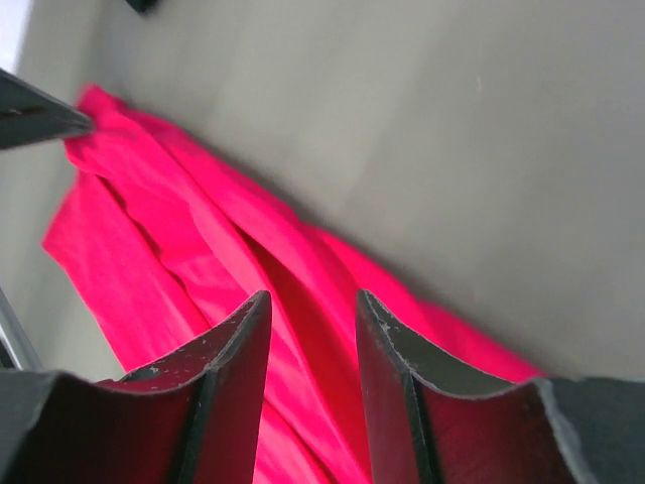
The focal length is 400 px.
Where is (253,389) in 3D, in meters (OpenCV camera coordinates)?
(-0.018, 0.039, 0.105)

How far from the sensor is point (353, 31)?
0.21m

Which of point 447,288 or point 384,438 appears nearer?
point 384,438

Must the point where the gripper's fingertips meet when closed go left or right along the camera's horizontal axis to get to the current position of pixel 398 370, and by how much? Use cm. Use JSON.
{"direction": "right", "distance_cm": 1.9}

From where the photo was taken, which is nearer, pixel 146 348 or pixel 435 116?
pixel 435 116

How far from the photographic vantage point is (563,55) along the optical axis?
6.37 inches

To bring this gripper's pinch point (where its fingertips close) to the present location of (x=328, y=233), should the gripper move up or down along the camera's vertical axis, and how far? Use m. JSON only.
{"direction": "up", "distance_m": 0.027}

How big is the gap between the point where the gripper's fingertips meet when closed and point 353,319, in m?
0.06

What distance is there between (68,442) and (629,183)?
0.615ft

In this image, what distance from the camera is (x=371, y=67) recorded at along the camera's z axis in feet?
0.68

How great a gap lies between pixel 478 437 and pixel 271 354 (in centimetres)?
21.0

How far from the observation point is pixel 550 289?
6.51 inches

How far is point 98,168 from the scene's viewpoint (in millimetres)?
327

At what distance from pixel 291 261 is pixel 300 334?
0.140ft

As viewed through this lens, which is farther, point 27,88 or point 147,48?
point 147,48

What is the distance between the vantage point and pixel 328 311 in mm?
214

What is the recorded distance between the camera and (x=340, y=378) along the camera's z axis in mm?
213

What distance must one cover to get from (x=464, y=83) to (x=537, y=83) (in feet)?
0.10

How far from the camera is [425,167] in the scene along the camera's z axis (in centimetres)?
19.4

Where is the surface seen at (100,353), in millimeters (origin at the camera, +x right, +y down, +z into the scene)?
(-205, 100, 361)

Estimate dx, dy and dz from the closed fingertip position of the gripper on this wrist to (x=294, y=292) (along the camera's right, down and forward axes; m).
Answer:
(-0.012, 0.007, 0.080)

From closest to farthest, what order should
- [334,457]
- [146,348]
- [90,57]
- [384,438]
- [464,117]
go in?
[384,438], [464,117], [334,457], [146,348], [90,57]

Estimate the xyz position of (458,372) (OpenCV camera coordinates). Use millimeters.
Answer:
(27, 25, 77)

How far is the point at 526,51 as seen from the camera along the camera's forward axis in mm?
169

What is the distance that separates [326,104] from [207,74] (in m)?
0.11

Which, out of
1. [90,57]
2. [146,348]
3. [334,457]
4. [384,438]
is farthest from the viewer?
[90,57]

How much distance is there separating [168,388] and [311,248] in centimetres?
15.6
